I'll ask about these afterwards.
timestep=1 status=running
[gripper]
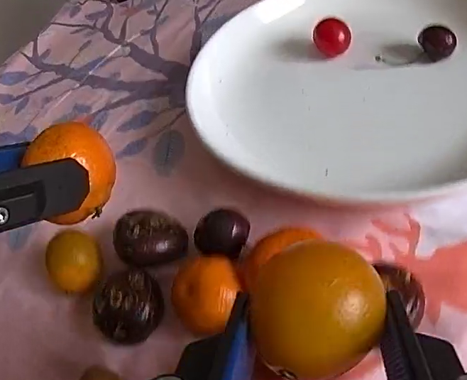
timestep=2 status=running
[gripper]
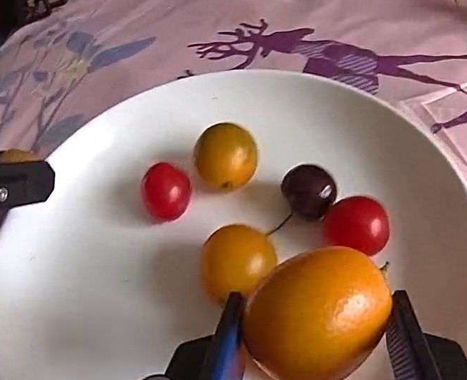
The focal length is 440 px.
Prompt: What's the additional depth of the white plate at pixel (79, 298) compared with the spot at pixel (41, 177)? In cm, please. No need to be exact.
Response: 4

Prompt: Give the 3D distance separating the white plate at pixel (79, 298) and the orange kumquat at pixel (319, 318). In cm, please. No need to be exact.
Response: 17

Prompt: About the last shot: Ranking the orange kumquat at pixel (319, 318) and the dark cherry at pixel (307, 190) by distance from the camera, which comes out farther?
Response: dark cherry

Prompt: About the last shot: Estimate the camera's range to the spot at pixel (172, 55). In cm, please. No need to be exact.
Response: 36

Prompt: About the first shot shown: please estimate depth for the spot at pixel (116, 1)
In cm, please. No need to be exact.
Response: 56

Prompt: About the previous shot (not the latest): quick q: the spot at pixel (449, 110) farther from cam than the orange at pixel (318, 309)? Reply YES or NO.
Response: YES

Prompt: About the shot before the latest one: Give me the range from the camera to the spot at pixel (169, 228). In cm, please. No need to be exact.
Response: 23

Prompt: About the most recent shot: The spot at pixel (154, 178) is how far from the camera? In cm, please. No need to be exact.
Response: 23

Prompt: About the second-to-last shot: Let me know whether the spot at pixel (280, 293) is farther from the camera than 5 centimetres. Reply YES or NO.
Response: YES

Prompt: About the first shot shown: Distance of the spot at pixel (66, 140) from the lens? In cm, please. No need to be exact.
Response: 15

